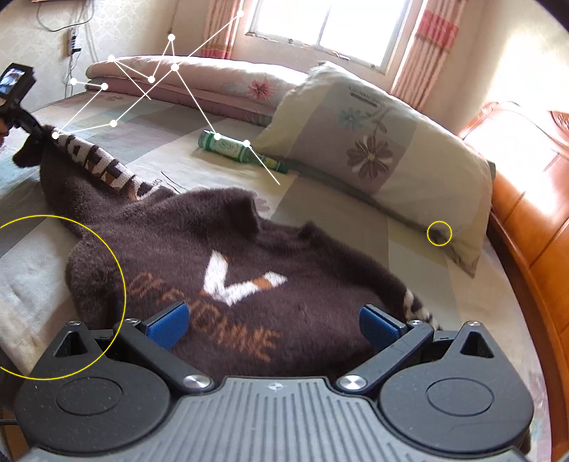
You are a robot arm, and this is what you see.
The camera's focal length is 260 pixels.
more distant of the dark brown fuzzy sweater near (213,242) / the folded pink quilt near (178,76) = the folded pink quilt
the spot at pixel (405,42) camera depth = 1.649 m
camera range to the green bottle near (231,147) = 0.629 m
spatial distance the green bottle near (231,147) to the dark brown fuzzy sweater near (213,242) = 0.338 m
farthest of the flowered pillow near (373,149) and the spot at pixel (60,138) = the flowered pillow near (373,149)
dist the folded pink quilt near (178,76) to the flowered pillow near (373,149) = 0.799 m
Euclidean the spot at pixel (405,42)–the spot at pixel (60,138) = 2.616 m
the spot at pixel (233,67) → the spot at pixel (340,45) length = 1.866 m
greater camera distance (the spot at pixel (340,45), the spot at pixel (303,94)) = the spot at pixel (340,45)
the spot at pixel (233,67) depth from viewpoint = 0.799 m
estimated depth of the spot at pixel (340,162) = 0.611 m
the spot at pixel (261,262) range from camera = 0.384 m
